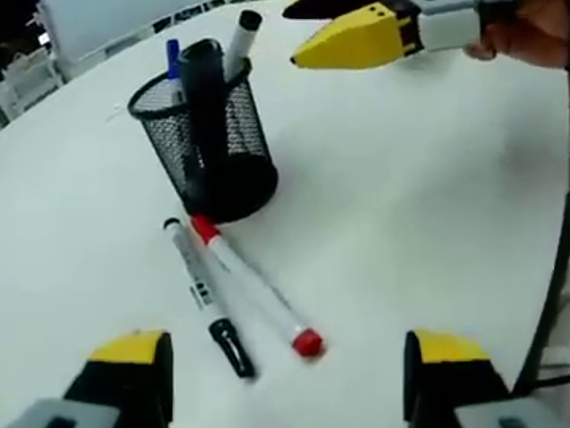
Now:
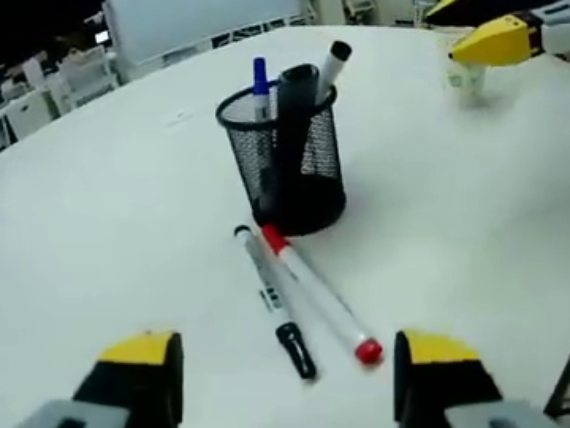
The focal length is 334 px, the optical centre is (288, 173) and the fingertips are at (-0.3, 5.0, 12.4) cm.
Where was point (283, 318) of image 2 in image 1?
[215, 315]
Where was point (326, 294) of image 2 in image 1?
[260, 284]
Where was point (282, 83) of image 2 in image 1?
[182, 63]
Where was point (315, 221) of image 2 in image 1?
[247, 204]
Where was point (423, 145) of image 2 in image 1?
[360, 111]
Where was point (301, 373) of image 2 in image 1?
[238, 372]
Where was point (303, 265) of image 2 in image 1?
[233, 255]
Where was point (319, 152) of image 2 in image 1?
[244, 132]
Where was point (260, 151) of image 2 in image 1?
[181, 137]
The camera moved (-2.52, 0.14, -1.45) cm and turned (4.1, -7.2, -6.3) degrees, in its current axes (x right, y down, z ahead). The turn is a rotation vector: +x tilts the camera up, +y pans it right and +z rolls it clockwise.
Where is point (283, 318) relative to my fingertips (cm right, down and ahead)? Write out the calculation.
Same point in image 1: (215, 315)
Lens distortion: too large to triangulate
Depth by eye ≈ 18.1 cm
Right of the camera ≈ -0.3 cm
Down from the camera ≈ 8.4 cm
Offset = (right, down, depth) - fingertips = (-0.3, 8.4, 18.1) - (-0.3, 5.0, 12.4) = (0.0, 3.4, 5.7) cm
Is that point where the fingertips would close? no
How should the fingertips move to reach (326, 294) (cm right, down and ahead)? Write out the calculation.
Same point in image 1: (260, 284)
Lens distortion: too large to triangulate
Depth by eye ≈ 19.1 cm
Right of the camera ≈ 2.3 cm
Down from the camera ≈ 7.2 cm
Offset = (right, down, depth) - fingertips = (2.3, 7.2, 19.1) - (-0.3, 5.0, 12.4) = (2.6, 2.2, 6.7) cm
Is that point where the fingertips would close? no
